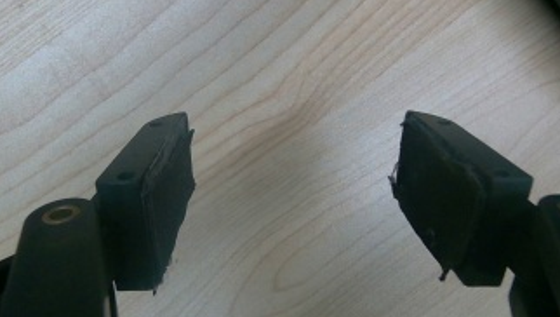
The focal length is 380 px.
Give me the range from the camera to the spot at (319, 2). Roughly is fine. The camera is 15 cm from the spot at (319, 2).
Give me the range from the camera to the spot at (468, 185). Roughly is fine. The camera is 8 cm from the spot at (468, 185).
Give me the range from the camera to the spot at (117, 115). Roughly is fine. The camera is 15 cm from the spot at (117, 115).
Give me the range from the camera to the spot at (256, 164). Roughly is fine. The camera is 15 cm from the spot at (256, 164).
